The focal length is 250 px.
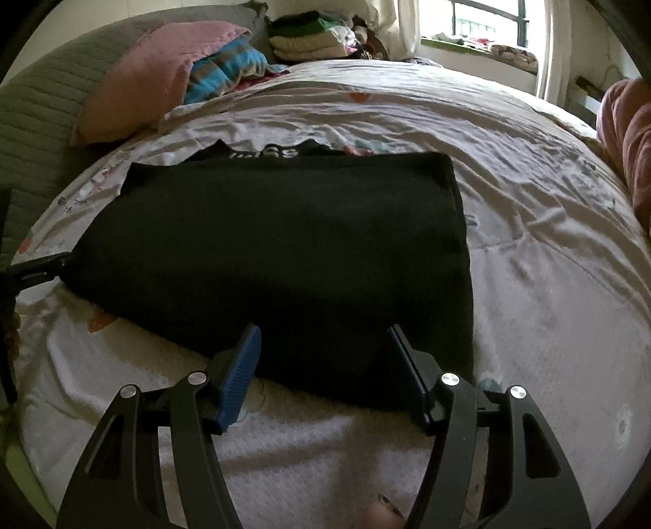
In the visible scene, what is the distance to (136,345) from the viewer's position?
137mm

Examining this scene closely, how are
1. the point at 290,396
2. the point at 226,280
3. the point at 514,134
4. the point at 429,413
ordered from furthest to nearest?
the point at 514,134 → the point at 226,280 → the point at 290,396 → the point at 429,413

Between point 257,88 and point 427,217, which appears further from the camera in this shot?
point 257,88

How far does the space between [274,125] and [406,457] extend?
1.490 feet

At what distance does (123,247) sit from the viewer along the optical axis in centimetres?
17.3

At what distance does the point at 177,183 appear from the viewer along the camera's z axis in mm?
239

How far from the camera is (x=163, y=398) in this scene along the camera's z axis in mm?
64

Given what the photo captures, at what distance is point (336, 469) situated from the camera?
8.7 cm

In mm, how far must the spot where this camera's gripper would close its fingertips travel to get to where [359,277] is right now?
37

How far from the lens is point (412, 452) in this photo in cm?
8.8

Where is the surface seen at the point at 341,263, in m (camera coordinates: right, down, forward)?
(0.010, -0.002, 0.143)

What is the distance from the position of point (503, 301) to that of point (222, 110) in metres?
0.635

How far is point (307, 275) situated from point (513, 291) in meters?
0.146

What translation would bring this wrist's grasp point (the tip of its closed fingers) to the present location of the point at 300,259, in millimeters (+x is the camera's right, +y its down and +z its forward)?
(-14, -41, 18)

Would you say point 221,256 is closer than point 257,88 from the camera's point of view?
Yes

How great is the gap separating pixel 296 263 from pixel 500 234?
0.174 m

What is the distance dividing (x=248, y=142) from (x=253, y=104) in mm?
216

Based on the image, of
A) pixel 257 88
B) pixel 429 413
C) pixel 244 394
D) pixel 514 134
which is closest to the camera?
pixel 429 413

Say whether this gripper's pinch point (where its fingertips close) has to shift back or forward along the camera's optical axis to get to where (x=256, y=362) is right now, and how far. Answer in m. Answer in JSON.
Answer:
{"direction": "back", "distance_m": 0.025}

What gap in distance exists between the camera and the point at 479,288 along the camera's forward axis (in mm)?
146

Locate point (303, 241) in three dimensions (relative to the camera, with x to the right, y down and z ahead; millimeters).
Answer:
(-12, -16, 157)

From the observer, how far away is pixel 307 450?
0.094m

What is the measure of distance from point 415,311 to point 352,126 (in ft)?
1.052

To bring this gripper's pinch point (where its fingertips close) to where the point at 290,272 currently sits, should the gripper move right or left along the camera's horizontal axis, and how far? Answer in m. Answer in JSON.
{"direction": "left", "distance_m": 0.020}

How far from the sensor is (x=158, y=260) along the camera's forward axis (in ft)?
0.521

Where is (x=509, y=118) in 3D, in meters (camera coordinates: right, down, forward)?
(0.407, -0.326, 0.358)

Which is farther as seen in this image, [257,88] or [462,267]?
[257,88]
